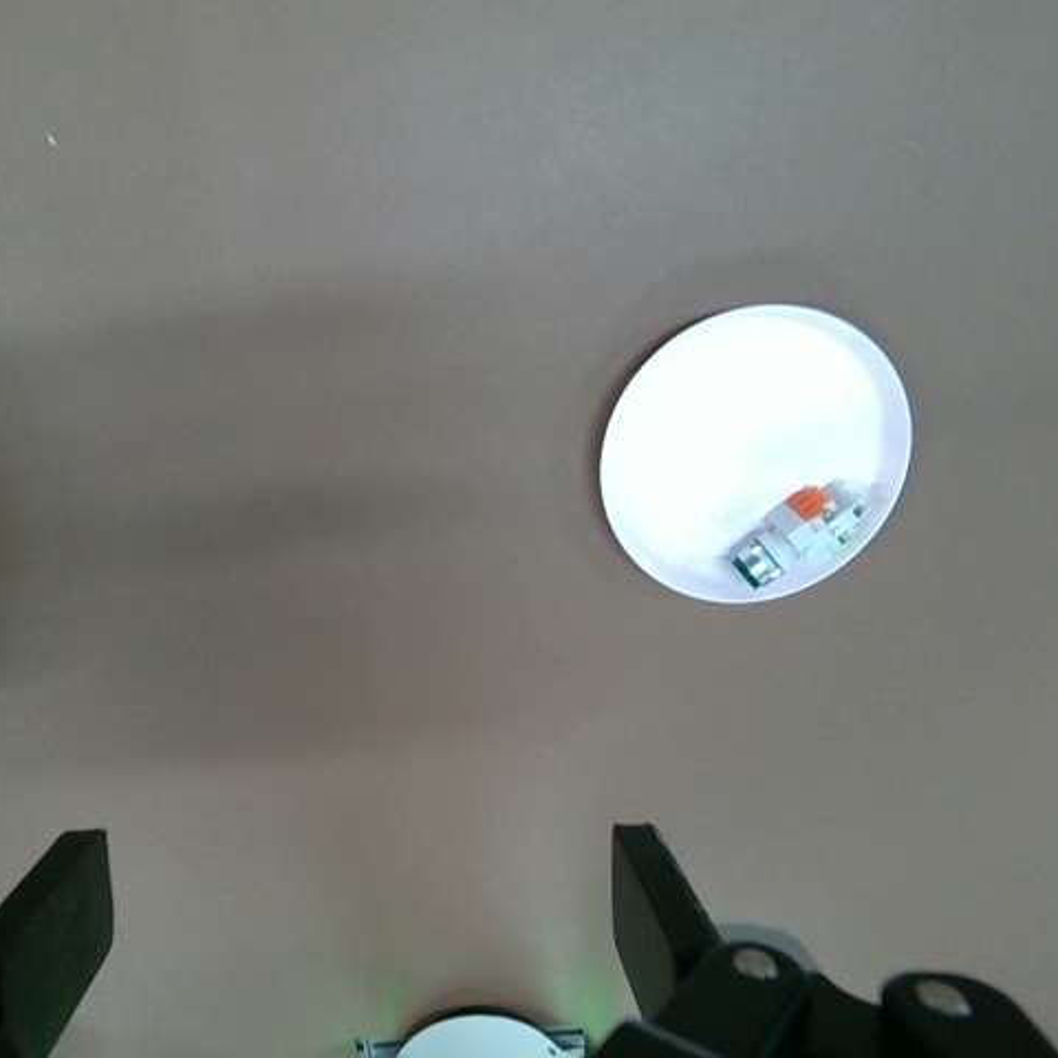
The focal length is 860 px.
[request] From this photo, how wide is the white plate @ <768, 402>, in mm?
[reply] The white plate @ <768, 402> has a width of 188 millimeters.
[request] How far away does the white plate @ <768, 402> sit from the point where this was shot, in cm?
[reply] The camera sees the white plate @ <768, 402> at a depth of 50.9 centimeters.
